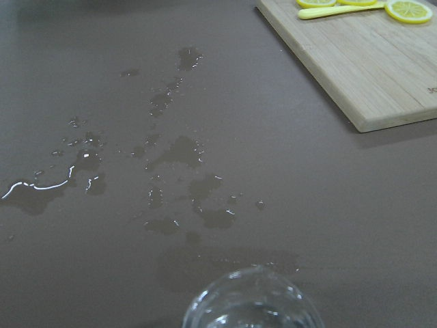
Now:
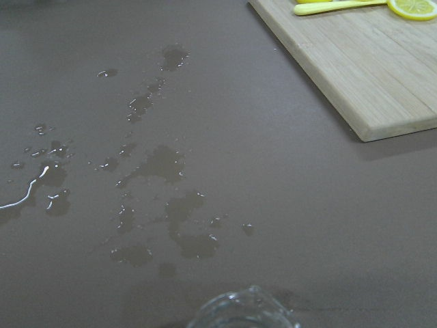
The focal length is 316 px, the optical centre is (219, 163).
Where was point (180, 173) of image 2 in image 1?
[200, 160]
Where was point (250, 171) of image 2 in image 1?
[261, 157]
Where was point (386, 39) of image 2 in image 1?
[383, 41]
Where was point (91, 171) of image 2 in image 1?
[122, 157]
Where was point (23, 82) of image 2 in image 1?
[54, 81]
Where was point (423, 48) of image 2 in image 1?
[415, 49]
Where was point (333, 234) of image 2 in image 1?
[333, 209]
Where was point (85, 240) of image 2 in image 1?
[121, 214]
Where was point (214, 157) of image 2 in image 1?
[228, 146]
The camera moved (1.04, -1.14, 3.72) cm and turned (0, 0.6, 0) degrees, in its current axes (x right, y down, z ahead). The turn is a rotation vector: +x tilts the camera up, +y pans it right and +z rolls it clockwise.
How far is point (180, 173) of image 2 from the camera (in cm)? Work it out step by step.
Same point in image 1: (200, 160)
Lens distortion: small
With the camera's turn undone = (200, 160) rotated by (0, -0.6, 0) degrees = (197, 160)
Disparity in x = 197 - 180 = 17 px
Pixels from centre = 197 - 219 = -22 px
Depth = (focal length × move right - pixels from centre × move ahead) / disparity = (316 × 1.04 - (-22) × 3.72) / 17 = (328.64 - (-81.84)) / 17 = 410.48 / 17 = 24.1 cm
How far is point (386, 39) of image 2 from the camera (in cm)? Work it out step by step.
Same point in image 1: (383, 41)
Lens distortion: small
With the camera's turn undone = (383, 41) rotated by (0, -0.6, 0) degrees = (379, 42)
Disparity in x = 379 - 386 = -7 px, too small to triangulate
Depth by eye ≈ 35.7 cm
